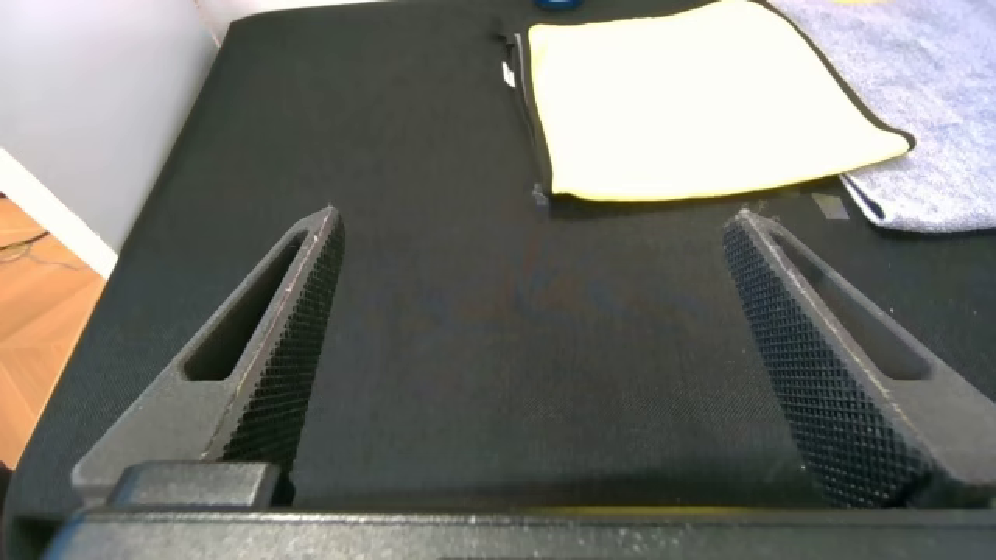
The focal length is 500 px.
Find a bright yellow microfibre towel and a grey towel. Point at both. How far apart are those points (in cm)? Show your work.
Bright yellow microfibre towel: at (696, 108), depth ≈ 47.4 cm
Grey towel: at (908, 47), depth ≈ 51.4 cm
Offset in the image plane ≈ 24.9 cm
Depth offset = 51.4 - 47.4 = 4.0 cm
Total distance = √(offset in the image plane² + depth offset²) = √(24.9² + 4.0²) = 25.2 cm
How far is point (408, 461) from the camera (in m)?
0.304
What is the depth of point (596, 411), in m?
0.317
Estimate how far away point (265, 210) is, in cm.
44.1
